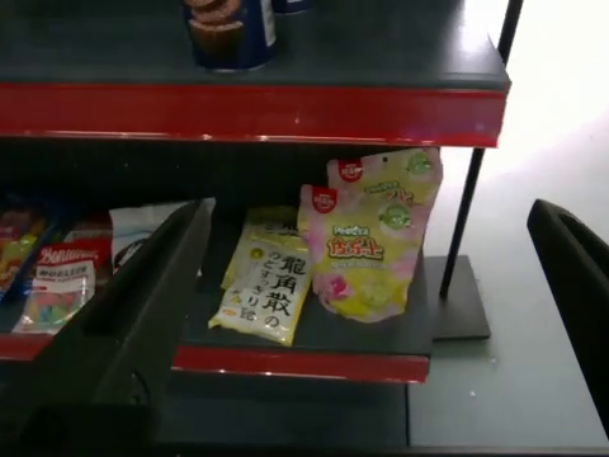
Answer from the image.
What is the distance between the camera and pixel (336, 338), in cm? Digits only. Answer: 62.7
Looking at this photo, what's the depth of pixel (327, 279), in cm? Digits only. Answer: 61.7
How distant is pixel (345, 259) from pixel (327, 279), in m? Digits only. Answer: 0.048
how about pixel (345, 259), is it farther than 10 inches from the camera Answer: yes
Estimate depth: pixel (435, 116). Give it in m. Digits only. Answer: 0.305
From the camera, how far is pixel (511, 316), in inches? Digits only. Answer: 47.4
